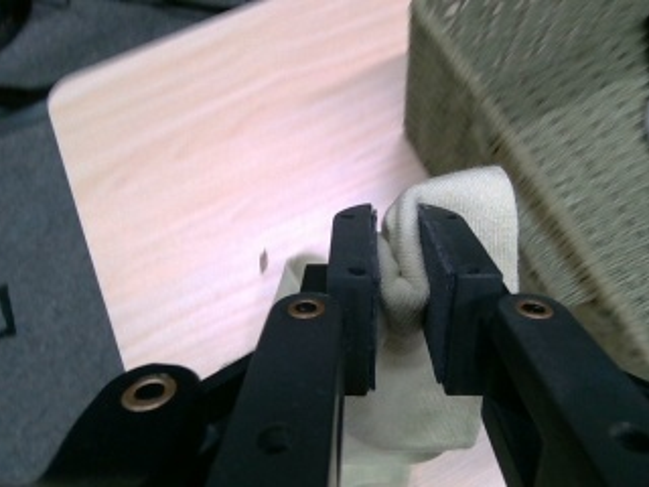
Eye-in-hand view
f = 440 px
Need the closer of the spot at x=189, y=118 and the spot at x=510, y=29 to the camera. the spot at x=510, y=29
Range to the spot at x=319, y=179? Round it. 0.33 meters
What depth would a depth sensor at the camera report for the spot at x=134, y=309? Round it. 0.31 meters
